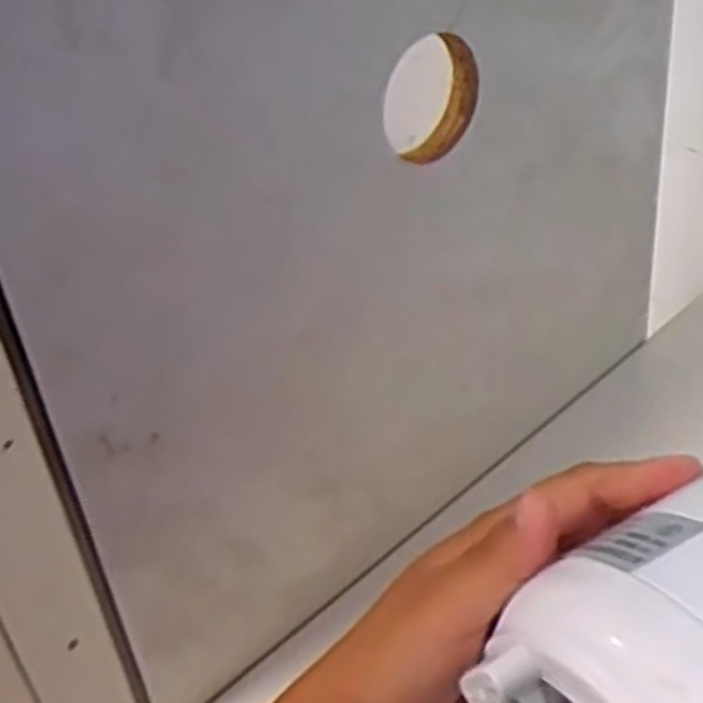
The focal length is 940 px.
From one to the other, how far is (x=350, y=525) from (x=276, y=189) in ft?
0.672

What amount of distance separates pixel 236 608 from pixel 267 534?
0.038m

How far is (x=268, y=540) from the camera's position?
1.568ft

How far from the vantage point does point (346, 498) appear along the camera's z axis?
0.500 metres

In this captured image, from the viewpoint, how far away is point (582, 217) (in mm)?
541

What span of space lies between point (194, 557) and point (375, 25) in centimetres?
24.8

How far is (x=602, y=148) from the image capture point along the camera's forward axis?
52.5 cm

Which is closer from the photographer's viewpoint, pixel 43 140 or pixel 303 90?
pixel 43 140

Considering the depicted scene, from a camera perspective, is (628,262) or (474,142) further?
(628,262)

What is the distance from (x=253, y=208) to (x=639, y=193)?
0.975 ft

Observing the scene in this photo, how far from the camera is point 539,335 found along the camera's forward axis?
0.557m

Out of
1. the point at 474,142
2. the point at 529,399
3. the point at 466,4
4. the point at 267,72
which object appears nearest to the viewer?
the point at 267,72

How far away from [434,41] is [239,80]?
12.0 centimetres

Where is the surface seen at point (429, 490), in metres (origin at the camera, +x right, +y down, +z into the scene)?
(0.045, 0.077, 0.542)

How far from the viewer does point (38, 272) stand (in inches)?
13.50

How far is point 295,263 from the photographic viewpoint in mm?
404

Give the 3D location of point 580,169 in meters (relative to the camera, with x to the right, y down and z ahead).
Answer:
(0.131, -0.104, 0.522)

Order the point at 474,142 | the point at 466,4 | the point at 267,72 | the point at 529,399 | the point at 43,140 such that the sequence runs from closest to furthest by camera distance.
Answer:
the point at 43,140
the point at 267,72
the point at 466,4
the point at 474,142
the point at 529,399

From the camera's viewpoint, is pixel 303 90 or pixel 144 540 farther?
pixel 144 540

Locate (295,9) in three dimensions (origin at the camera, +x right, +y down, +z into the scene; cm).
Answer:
(-2.1, -12.8, 34.9)

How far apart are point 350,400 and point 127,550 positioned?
0.118 metres

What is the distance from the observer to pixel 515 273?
518 mm

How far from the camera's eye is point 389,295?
1.500 feet
